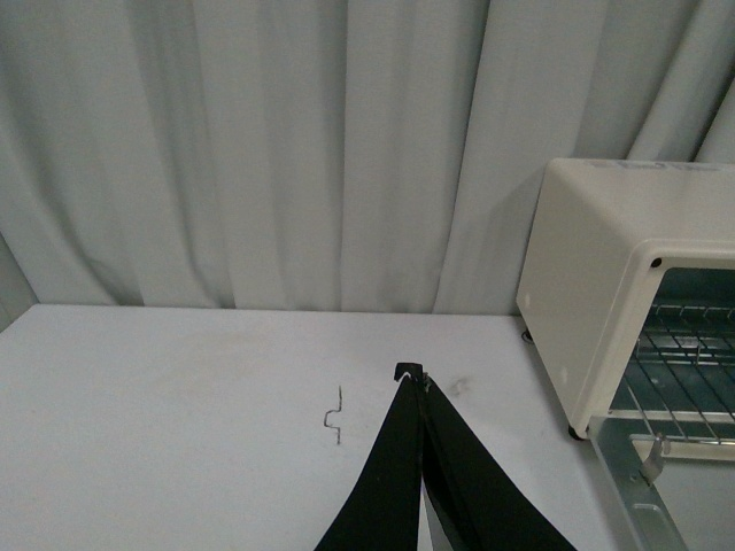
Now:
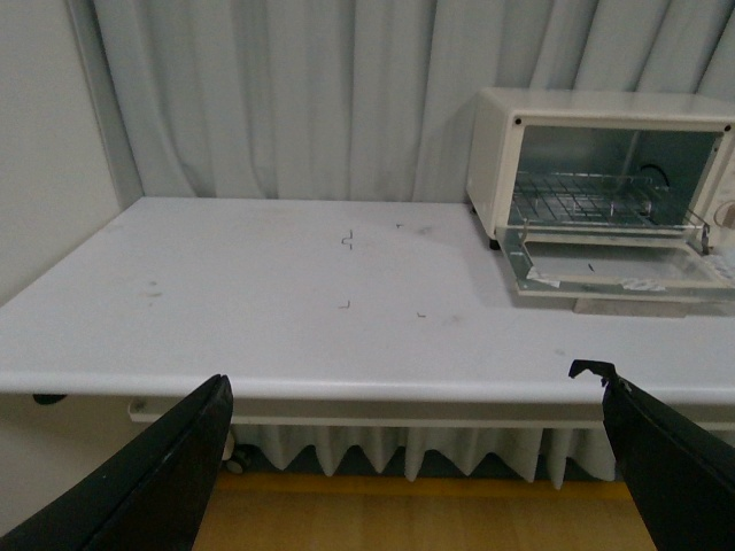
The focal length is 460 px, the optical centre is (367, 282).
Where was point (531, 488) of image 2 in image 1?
hidden
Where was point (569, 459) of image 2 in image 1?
hidden
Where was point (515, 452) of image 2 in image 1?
hidden
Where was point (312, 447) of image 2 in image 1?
hidden
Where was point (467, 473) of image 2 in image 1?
hidden
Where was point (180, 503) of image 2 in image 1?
on the gripper
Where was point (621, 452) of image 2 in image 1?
on the gripper
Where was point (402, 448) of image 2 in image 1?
hidden
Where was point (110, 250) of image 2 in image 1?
hidden
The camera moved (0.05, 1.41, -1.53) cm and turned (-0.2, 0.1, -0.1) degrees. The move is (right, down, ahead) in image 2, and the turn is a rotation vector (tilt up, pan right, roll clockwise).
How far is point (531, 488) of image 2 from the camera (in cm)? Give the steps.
Same point in image 1: hidden, so can't triangulate
Estimated depth ≈ 95.9 cm
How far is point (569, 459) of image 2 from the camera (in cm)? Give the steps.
Same point in image 1: hidden, so can't triangulate
Estimated depth ≈ 94.5 cm
